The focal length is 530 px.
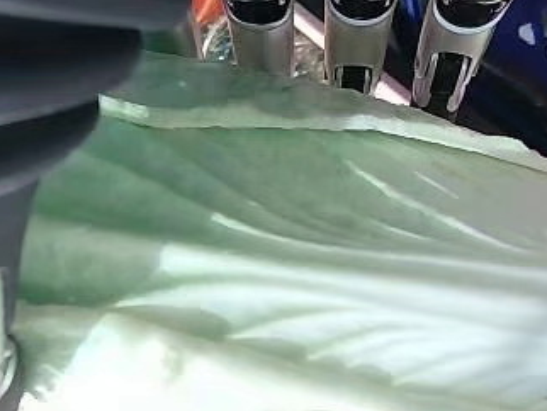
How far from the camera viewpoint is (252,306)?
0.10 meters

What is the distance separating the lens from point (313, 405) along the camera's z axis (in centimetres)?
10.0

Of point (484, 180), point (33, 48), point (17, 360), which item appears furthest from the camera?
point (484, 180)

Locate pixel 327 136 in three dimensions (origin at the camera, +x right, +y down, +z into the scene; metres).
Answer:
(0.011, -0.014, 0.113)

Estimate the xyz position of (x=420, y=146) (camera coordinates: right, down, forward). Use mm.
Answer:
(32, -13, 117)

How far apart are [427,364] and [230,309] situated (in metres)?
0.04

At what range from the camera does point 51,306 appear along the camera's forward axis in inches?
3.85

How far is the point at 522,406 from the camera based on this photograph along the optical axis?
107 mm

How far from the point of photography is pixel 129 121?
11.0 centimetres

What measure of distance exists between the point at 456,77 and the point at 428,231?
51 millimetres

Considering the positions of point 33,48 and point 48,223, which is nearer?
point 33,48

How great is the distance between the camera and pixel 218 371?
0.10 meters

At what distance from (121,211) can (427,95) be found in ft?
0.30

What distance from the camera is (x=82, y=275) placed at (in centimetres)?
9.9

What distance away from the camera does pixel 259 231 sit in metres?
0.10

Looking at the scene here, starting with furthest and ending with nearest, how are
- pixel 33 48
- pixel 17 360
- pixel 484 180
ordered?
1. pixel 484 180
2. pixel 17 360
3. pixel 33 48

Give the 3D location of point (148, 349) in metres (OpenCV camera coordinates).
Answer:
(-0.023, 0.026, 0.097)

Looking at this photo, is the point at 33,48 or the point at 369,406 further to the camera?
the point at 369,406

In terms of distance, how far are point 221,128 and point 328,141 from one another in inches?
0.87

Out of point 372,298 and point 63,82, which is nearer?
point 63,82

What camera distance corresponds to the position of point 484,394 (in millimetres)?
106

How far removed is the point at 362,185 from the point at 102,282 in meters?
0.05

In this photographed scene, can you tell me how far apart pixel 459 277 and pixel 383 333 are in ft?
0.06
